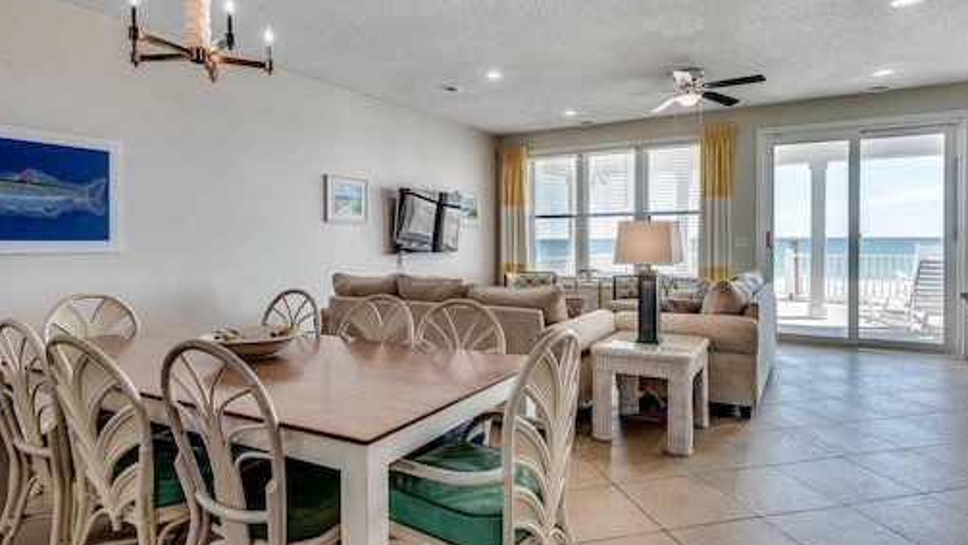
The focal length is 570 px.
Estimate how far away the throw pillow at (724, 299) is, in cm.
400.0
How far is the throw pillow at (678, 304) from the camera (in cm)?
425.0
